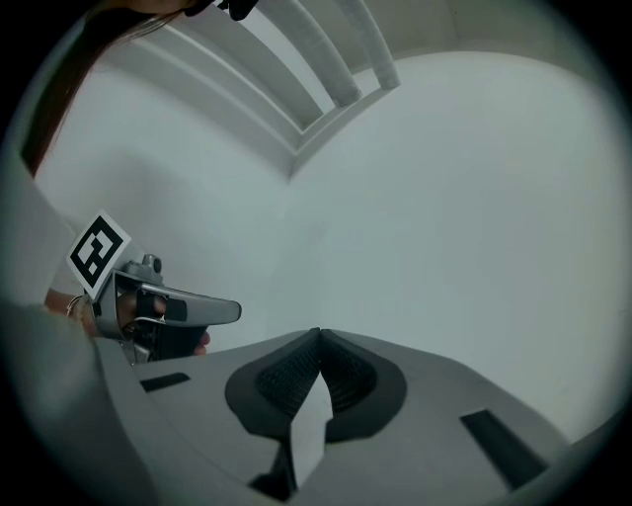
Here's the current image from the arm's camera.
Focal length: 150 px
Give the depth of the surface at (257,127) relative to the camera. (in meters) 0.492m
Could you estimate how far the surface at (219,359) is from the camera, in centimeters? 5.7cm
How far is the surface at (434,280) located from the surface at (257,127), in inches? 31.0in
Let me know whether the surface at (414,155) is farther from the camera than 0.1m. yes
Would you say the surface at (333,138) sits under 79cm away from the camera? yes
